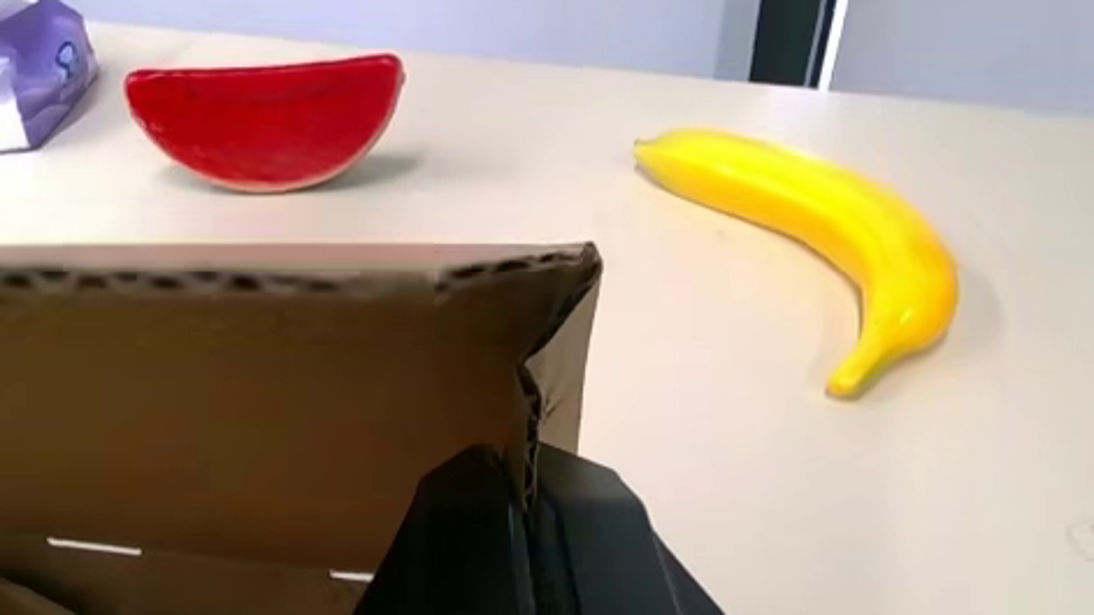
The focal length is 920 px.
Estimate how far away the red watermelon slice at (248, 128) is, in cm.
48.3
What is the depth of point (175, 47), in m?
0.669
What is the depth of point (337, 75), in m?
0.456
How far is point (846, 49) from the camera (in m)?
0.723
